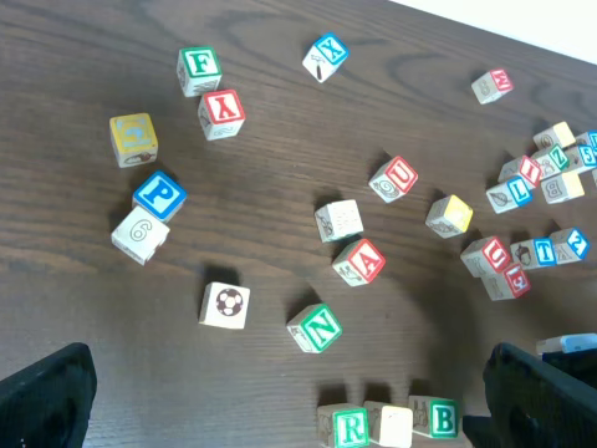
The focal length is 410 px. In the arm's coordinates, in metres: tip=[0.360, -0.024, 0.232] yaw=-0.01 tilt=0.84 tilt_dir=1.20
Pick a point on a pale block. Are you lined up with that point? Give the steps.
Pale block: pixel (226, 298)
Spot straight below the gripper: (168, 358)
Gap right in the picture ≈ 0.036 m
Gap up in the picture ≈ 0.044 m
Picture right, in the arm's axes = (cos(yaw), sin(yaw)) = (cos(-0.01), sin(-0.01)) = (1.000, -0.010)
Picture up, in the arm's axes = (-sin(yaw), cos(yaw)) = (0.010, 1.000)
Move = gap right * picture right + gap up * picture up = 0.036 * (1.000, -0.010) + 0.044 * (0.010, 1.000) = (0.036, 0.044) m
New position = tip + move = (0.360, -0.024) + (0.036, 0.044) = (0.396, 0.020) m
Distance to move = sqrt(0.036^2 + 0.044^2) = 0.057 m
Lined up (within 0.02 m)? 0.057 >= 0.02, so no
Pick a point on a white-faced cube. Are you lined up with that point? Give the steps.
White-faced cube: pixel (141, 232)
Spot straight below the gripper: (168, 358)
Gap right in the picture ≈ -0.031 m
Gap up in the picture ≈ 0.088 m
Picture right, in the arm's axes = (cos(yaw), sin(yaw)) = (cos(-0.01), sin(-0.01)) = (1.000, -0.010)
Picture up, in the arm's axes = (-sin(yaw), cos(yaw)) = (0.010, 1.000)
Move = gap right * picture right + gap up * picture up = -0.031 * (1.000, -0.010) + 0.088 * (0.010, 1.000) = (-0.030, 0.088) m
New position = tip + move = (0.360, -0.024) + (-0.030, 0.088) = (0.330, 0.064) m
Distance to move = sqrt((-0.030)^2 + 0.088^2) = 0.093 m
Lined up (within 0.02 m)? 0.093 >= 0.02, so no
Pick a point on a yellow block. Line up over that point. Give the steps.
Yellow block: pixel (132, 132)
Spot straight below the gripper: (168, 358)
Gap right in the picture ≈ -0.047 m
Gap up in the picture ≈ 0.166 m
Picture right, in the arm's axes = (cos(yaw), sin(yaw)) = (cos(-0.01), sin(-0.01)) = (1.000, -0.010)
Picture up, in the arm's axes = (-sin(yaw), cos(yaw)) = (0.010, 1.000)
Move = gap right * picture right + gap up * picture up = -0.047 * (1.000, -0.010) + 0.166 * (0.010, 1.000) = (-0.045, 0.166) m
New position = tip + move = (0.360, -0.024) + (-0.045, 0.166) = (0.315, 0.142) m
Distance to move = sqrt((-0.045)^2 + 0.166^2) = 0.172 m
Already lined up (within 0.02 m)? 0.172 >= 0.02, so no
